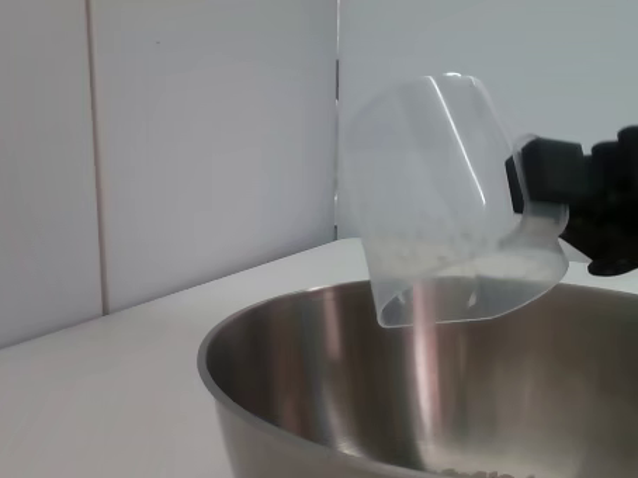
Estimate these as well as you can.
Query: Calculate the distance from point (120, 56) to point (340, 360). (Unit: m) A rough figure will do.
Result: 0.37 m
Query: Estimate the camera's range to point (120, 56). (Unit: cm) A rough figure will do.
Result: 66 cm
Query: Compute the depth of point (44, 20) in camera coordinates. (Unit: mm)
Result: 593 mm
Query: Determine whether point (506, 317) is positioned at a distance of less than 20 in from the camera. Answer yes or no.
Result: Yes
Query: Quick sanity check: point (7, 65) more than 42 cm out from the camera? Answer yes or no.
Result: Yes
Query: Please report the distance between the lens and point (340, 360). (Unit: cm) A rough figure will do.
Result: 39 cm
